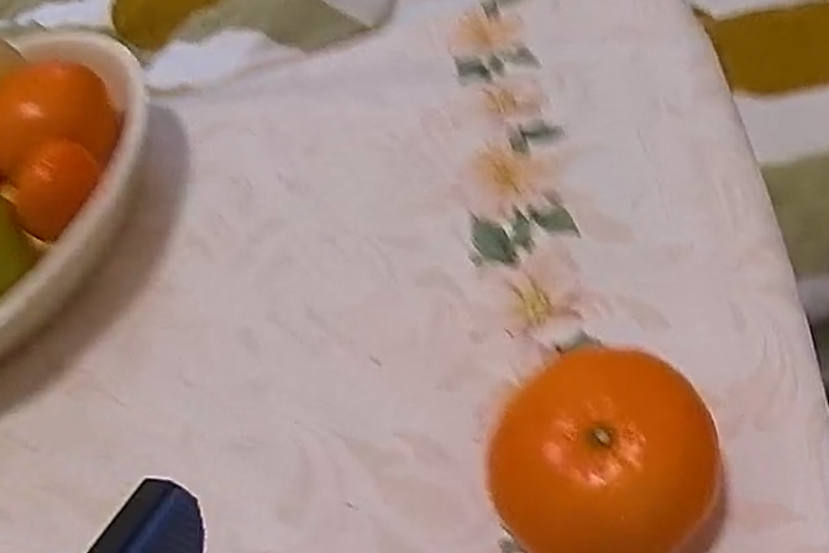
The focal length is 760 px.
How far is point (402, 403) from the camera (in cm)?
22.6
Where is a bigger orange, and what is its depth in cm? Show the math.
Pixel: (607, 449)
Edge pixels: (522, 546), (686, 381)
Size in pixels = sqrt((686 - 522)**2 + (546 - 381)**2) = 233 px
True size ~ 5.6 cm
Distance from the camera = focal length * true size / size in pixels = 760 * 5.6 / 233 = 18.3 cm
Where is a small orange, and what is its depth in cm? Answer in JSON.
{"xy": [43, 103], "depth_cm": 25.1}
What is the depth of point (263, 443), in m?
0.22
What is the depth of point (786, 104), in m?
0.46
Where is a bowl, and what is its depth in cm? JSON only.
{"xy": [71, 260], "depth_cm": 22.9}
